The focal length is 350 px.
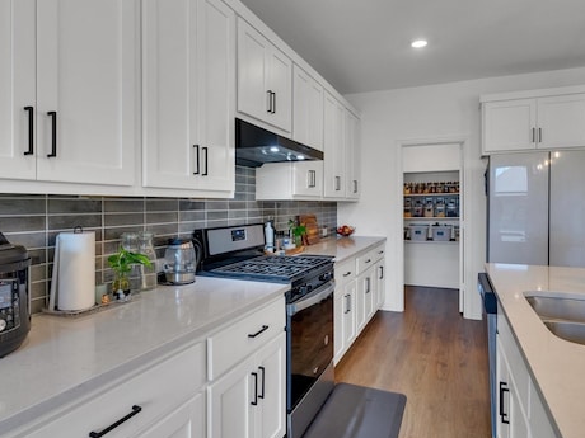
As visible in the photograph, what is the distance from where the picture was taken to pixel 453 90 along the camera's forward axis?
383 centimetres

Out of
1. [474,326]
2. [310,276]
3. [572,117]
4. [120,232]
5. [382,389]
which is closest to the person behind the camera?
[120,232]

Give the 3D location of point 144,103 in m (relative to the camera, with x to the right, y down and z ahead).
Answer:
(-0.56, -0.44, 1.34)

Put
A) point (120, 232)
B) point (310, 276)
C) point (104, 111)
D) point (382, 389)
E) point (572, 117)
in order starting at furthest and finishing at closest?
point (572, 117) > point (382, 389) > point (310, 276) > point (120, 232) > point (104, 111)

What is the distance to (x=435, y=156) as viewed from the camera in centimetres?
520

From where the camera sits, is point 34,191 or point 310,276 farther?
point 310,276

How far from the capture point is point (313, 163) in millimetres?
2989

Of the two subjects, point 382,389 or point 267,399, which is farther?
point 382,389

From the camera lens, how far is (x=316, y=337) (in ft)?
6.96

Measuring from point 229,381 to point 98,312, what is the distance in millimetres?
539

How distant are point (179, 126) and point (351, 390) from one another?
6.70ft

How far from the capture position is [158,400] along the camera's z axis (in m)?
1.05

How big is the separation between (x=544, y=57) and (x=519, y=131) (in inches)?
27.2

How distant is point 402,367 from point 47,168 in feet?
8.87

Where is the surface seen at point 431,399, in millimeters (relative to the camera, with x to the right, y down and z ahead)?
(923, 1189, 2350)

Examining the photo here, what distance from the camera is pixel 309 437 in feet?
6.57

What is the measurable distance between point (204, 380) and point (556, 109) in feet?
12.0

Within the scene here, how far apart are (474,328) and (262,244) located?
8.19ft

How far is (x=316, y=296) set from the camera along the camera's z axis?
6.82 ft

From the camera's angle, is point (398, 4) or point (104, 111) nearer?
point (104, 111)

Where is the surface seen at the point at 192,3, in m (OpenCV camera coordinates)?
(-0.44, -0.96, 1.55)

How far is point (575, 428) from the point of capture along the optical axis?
0.63 metres

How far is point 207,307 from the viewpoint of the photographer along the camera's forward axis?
1375mm
